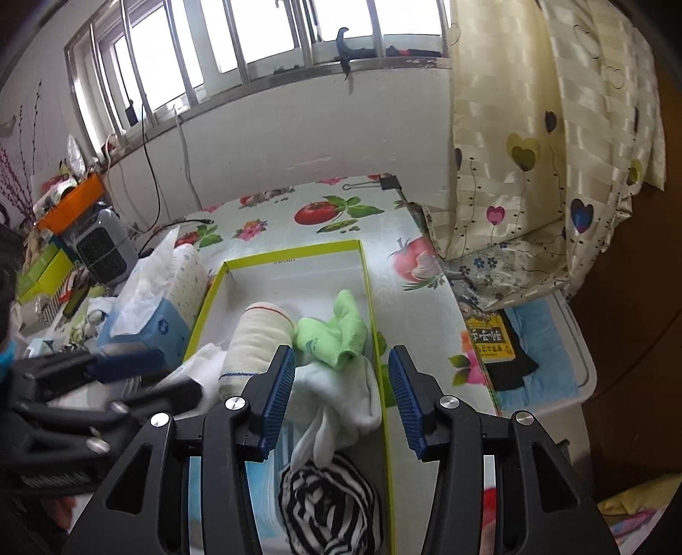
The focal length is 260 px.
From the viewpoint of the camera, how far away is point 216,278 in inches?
9.81

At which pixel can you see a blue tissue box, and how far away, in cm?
(158,324), 18.5 cm

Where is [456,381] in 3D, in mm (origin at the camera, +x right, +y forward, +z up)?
(84, 166, -68)

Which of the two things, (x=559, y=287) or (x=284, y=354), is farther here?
(x=559, y=287)

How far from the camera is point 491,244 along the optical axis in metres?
0.48

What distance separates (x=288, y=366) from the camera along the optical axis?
0.360ft

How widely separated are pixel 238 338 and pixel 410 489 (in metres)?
0.15

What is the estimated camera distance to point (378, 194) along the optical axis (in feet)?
1.28

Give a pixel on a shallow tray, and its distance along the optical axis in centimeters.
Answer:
(313, 280), 26.6 centimeters

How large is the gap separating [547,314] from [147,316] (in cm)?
77.6

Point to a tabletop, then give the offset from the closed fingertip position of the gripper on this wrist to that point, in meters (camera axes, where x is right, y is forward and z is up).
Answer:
(384, 222), offset (0.057, 0.200, 0.120)

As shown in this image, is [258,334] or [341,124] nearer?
[258,334]

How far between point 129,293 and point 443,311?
0.30 meters

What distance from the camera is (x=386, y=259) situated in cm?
27.7

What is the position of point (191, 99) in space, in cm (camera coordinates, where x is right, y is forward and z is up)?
(-33.5, 41.0, 42.4)

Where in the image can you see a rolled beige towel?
(256,337)

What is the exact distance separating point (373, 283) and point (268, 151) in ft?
1.40

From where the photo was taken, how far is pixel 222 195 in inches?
22.89

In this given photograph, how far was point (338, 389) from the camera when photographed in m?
0.13

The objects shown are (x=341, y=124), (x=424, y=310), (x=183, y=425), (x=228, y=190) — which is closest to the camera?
(x=183, y=425)

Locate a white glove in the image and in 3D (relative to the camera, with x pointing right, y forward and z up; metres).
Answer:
(341,397), at (0.001, 0.125, -0.056)

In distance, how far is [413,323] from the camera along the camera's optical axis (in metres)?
0.21

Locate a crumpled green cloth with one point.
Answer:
[337, 333]
